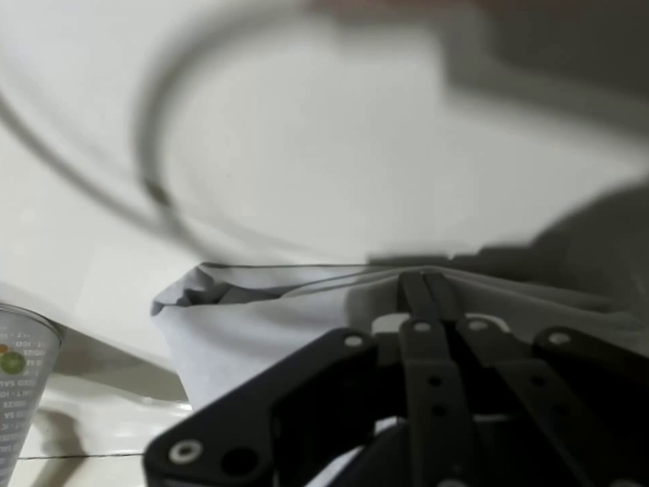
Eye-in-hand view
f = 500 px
The cloth located at x=224, y=338 or pixel x=15, y=69, which one's closer? Pixel x=15, y=69.
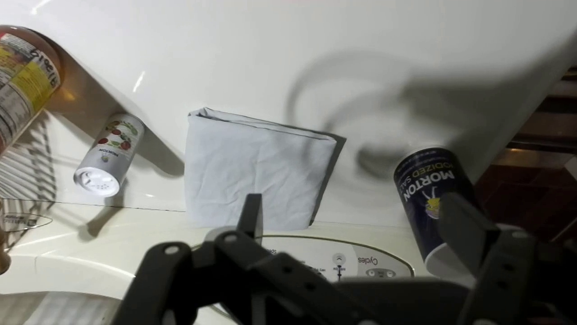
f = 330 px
The small white shaker located at x=110, y=154 or pixel x=398, y=257, which one's closer? The small white shaker located at x=110, y=154.
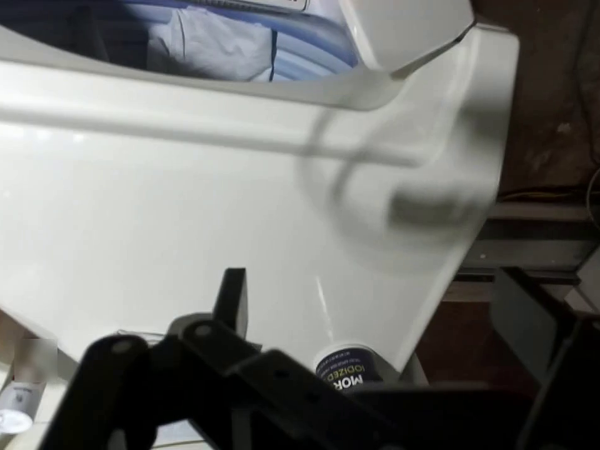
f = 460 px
Pixel x=468, y=354 or pixel x=171, y=246, which one's closer? Pixel x=171, y=246.
